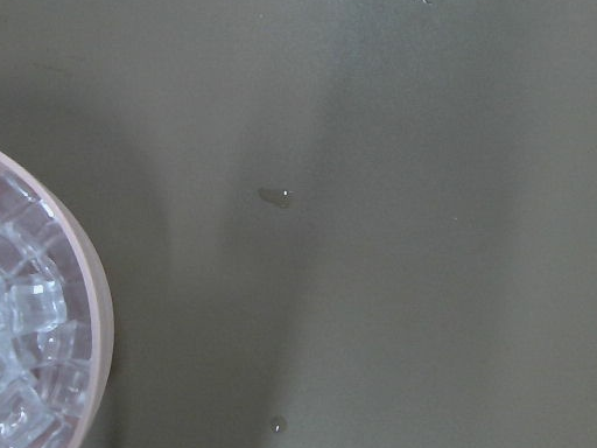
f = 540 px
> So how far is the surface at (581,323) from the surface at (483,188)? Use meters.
0.097
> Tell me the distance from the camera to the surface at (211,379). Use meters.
0.322
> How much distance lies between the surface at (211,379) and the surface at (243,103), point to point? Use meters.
0.169
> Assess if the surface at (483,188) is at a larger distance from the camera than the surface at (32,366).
yes
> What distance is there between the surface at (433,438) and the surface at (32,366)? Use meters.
0.223
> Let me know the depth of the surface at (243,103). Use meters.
0.335
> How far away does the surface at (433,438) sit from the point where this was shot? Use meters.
0.318
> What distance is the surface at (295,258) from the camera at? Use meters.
0.327
